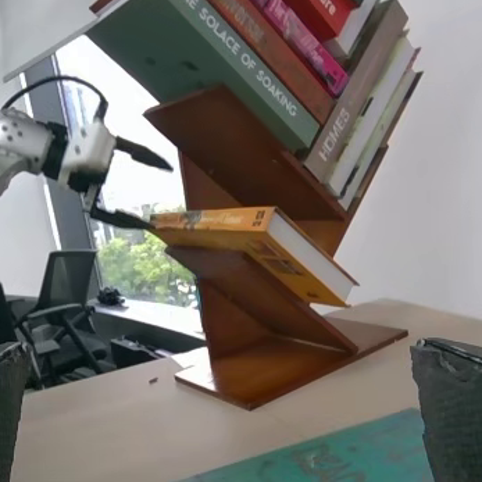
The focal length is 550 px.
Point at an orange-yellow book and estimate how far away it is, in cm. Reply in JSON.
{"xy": [259, 232], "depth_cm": 50.7}
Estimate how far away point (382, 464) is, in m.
0.41
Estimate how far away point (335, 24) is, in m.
0.55
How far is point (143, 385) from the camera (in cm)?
74.6
